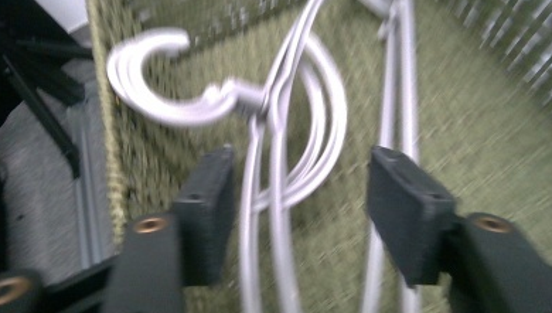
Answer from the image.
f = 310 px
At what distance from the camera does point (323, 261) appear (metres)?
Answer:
Estimated at 0.211 metres.
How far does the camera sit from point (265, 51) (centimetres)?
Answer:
Somewhere near 28.9 centimetres.
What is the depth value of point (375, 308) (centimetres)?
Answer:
Roughly 19.3 centimetres from the viewpoint.
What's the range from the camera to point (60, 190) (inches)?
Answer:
Close to 40.9 inches.
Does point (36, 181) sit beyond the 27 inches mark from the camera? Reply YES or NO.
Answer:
YES
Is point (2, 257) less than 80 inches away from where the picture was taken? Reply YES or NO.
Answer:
YES
